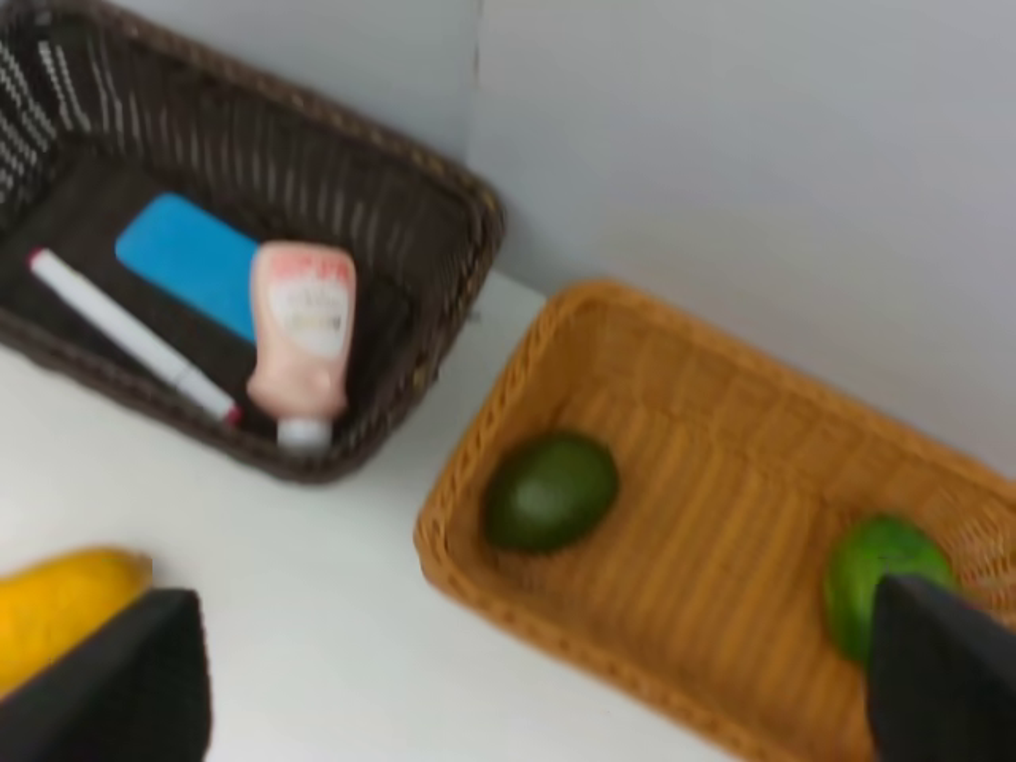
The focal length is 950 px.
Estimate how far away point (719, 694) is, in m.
0.50
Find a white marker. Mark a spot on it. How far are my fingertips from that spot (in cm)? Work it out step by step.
Where the fingertips would meet: pixel (543, 633), depth ≈ 12.0 cm
White marker: pixel (135, 337), depth ≈ 52.2 cm
Ahead = object depth − fingertip depth = 52.2 − 12.0 = 40.2 cm
Right of the fingertips ≈ -20.5 cm
Down from the fingertips ≈ -5.8 cm
Distance = √(ahead² + right² + down²) = √(40.2² + (-20.5)² + (-5.8)²) = 45.5 cm
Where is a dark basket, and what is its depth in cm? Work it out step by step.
Position in the image: (288, 143)
Edge pixels: (121, 402), (275, 78)
Size in pixels = √((275 − 121)² + (402 − 78)²) = 359 px
Actual size ≈ 18.7 cm
Distance from the camera = focal length × actual size ÷ size in pixels = 950 × 18.7 ÷ 359 = 49.5 cm
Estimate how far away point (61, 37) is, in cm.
52.5
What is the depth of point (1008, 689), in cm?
9.5
